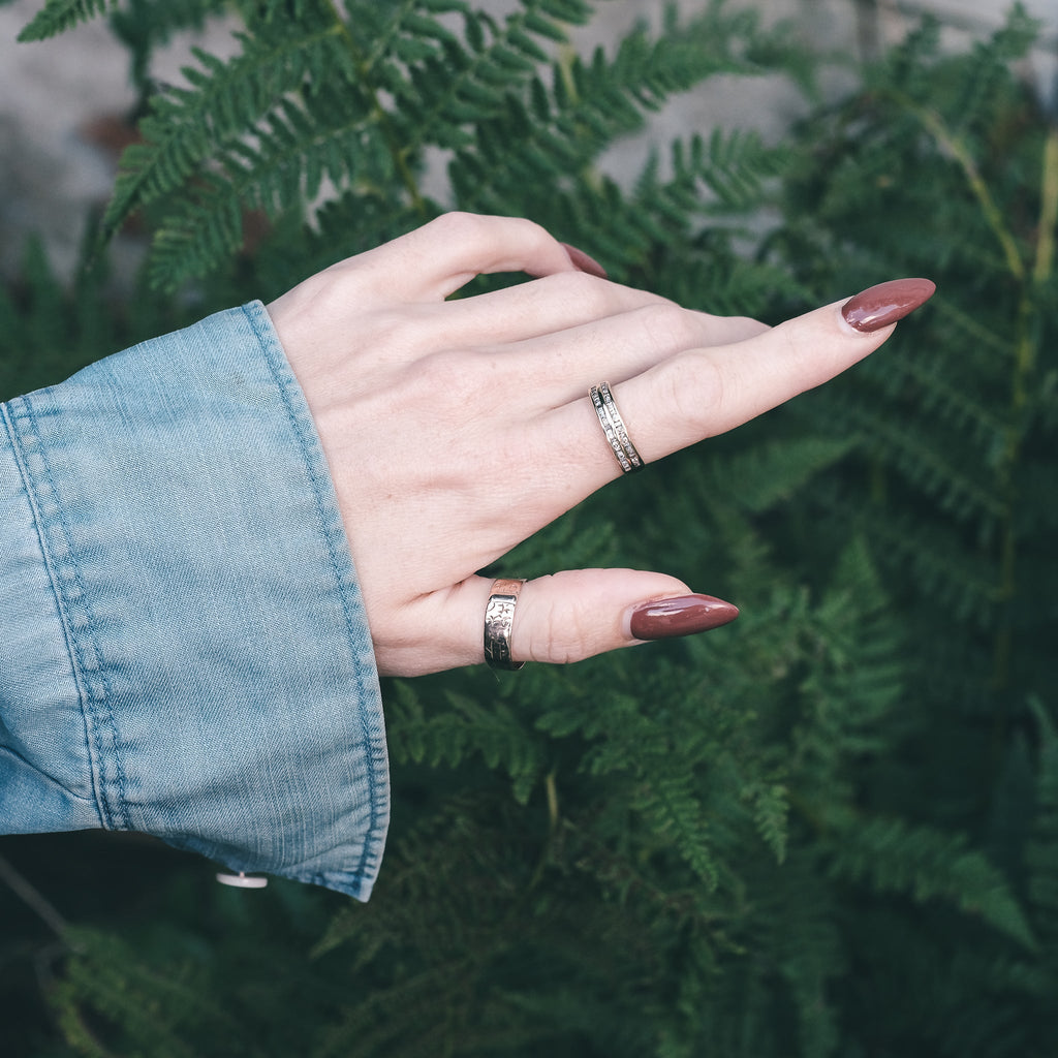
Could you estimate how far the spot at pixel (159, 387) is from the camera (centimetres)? Around 28.3 centimetres.
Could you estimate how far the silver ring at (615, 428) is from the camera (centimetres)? Around 28.5 centimetres.
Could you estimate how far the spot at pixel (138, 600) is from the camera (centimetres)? Around 27.1 centimetres.
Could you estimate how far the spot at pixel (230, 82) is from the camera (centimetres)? Around 33.1 centimetres.
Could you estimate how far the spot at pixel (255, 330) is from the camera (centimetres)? Around 29.3 centimetres.
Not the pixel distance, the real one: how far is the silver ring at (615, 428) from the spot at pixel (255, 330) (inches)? The distance is about 3.4 inches.
